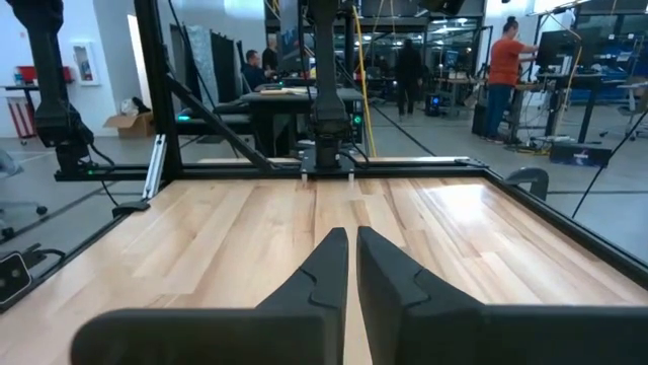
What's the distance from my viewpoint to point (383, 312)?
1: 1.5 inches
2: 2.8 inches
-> 2
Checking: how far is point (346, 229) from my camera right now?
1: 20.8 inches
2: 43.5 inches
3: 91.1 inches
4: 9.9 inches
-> 1
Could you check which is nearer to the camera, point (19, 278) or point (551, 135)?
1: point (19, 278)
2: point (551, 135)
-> 1
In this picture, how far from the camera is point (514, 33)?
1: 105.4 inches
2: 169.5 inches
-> 2
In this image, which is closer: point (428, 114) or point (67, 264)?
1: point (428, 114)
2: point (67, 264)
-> 2
